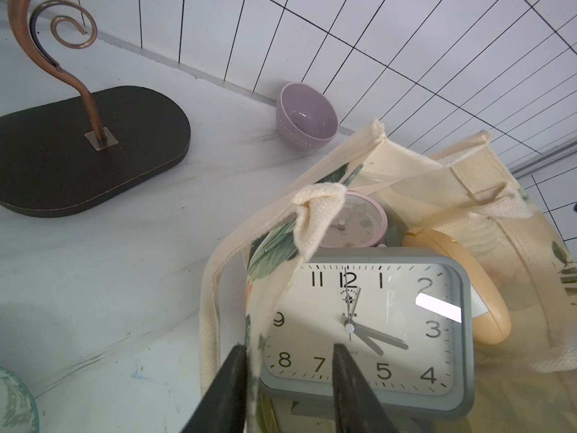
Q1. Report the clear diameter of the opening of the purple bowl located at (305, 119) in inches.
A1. 4.1 in.

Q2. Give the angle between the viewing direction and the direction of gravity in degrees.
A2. 36 degrees.

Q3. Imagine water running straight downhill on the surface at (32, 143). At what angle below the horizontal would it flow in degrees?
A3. 1 degree.

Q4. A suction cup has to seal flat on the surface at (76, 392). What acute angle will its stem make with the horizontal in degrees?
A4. 90 degrees.

